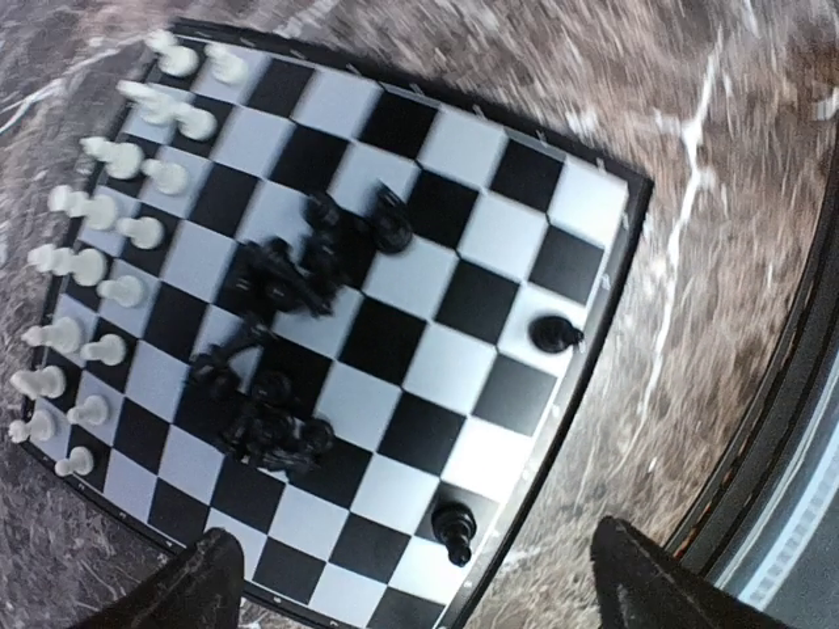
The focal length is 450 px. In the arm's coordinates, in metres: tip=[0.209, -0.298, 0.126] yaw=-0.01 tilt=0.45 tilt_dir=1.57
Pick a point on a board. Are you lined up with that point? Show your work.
Board: pixel (447, 409)
Going straight down, the gripper lands at: (418, 445)
Offset right in the picture ≈ 0.013 m
Offset up in the picture ≈ 0.016 m
Picture right, in the arm's axes = (cos(yaw), sin(yaw)) = (cos(-0.01), sin(-0.01)) = (1.000, -0.010)
Picture up, in the arm's axes = (-sin(yaw), cos(yaw)) = (0.010, 1.000)
Move = offset right * picture right + offset up * picture up = 0.013 * (1.000, -0.010) + 0.016 * (0.010, 1.000) = (0.013, 0.016) m
Goal = tip + move = (0.209, -0.298) + (0.013, 0.016) = (0.222, -0.282) m
Distance to move = sqrt(0.013^2 + 0.016^2) = 0.021 m
Lined up (within 0.02 m)? 0.021 >= 0.02, so no
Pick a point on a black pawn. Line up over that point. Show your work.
Black pawn: pixel (452, 520)
Going straight down, the gripper lands at: (418, 445)
Offset right in the picture ≈ 0.014 m
Offset up in the picture ≈ -0.034 m
Picture right, in the arm's axes = (cos(yaw), sin(yaw)) = (cos(-0.01), sin(-0.01)) = (1.000, -0.010)
Picture up, in the arm's axes = (-sin(yaw), cos(yaw)) = (0.010, 1.000)
Move = offset right * picture right + offset up * picture up = 0.014 * (1.000, -0.010) + (-0.034) * (0.010, 1.000) = (0.014, -0.034) m
Goal = tip + move = (0.209, -0.298) + (0.014, -0.034) = (0.223, -0.332) m
Distance to move = sqrt(0.014^2 + (-0.034)^2) = 0.037 m
Lined up already (within 0.02 m)? 0.037 >= 0.02, so no
